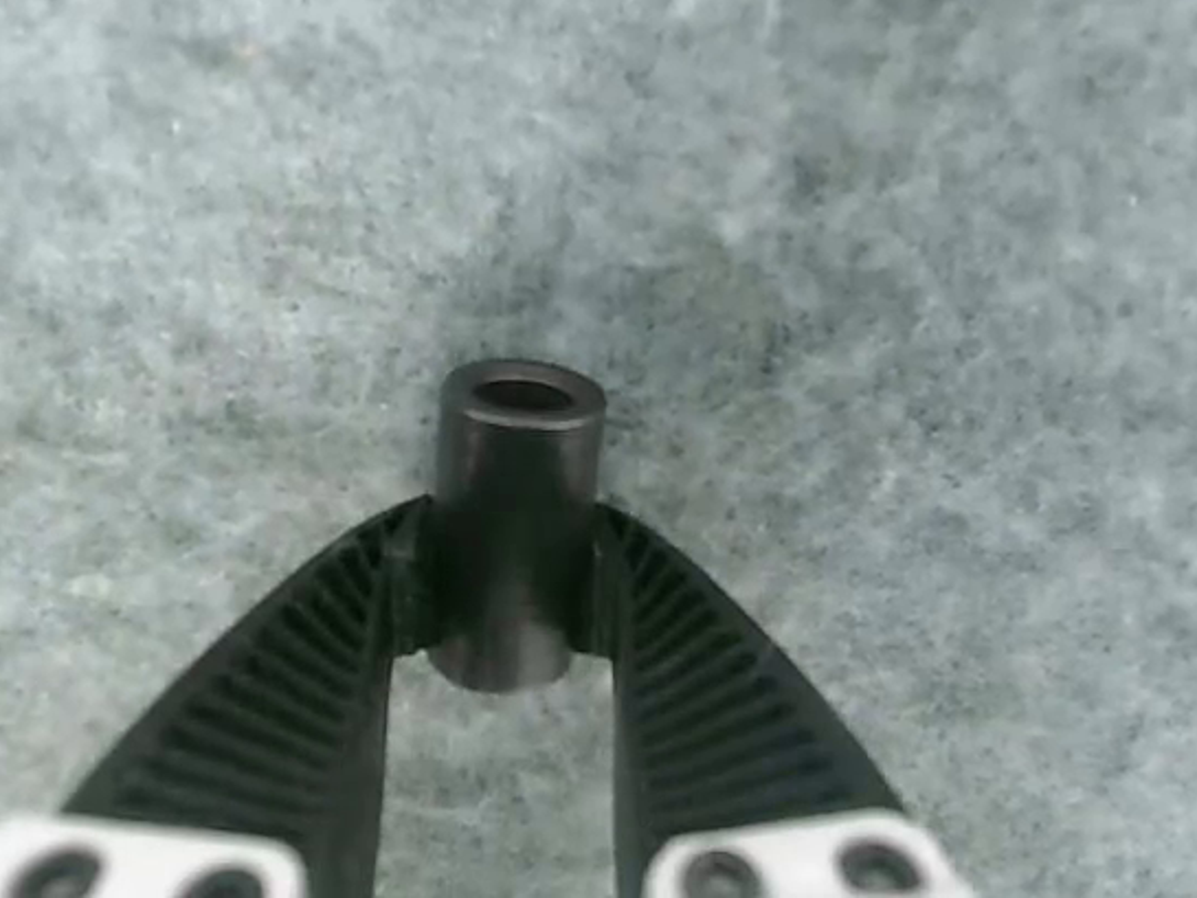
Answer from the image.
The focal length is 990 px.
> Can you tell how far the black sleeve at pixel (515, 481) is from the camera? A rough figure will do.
It's 0.11 m away.
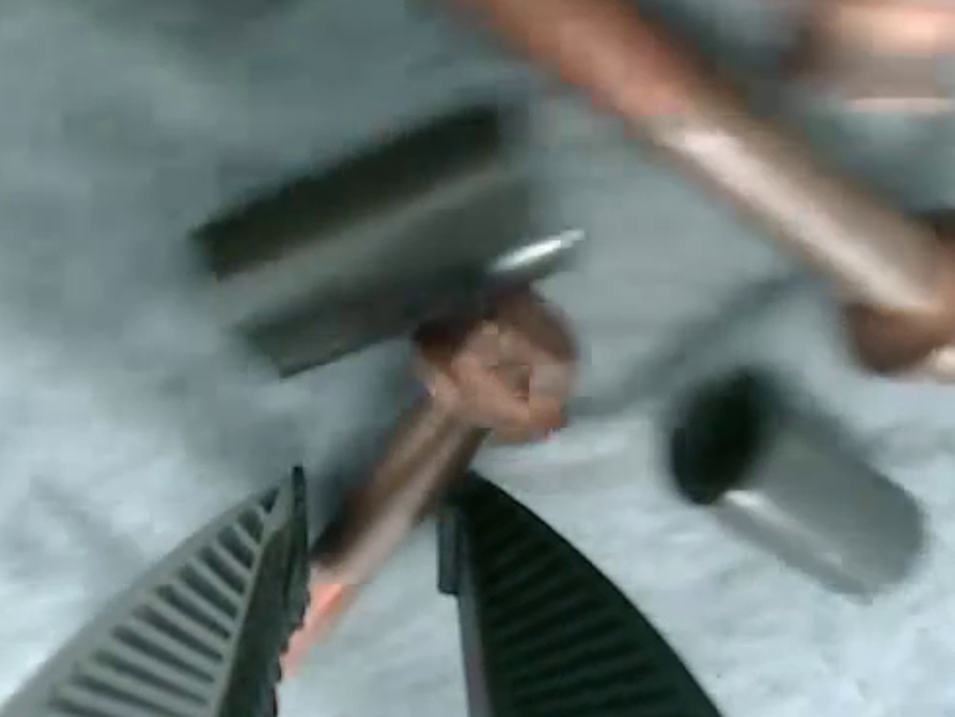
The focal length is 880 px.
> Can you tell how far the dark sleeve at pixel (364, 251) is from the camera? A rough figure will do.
It's 0.10 m away.
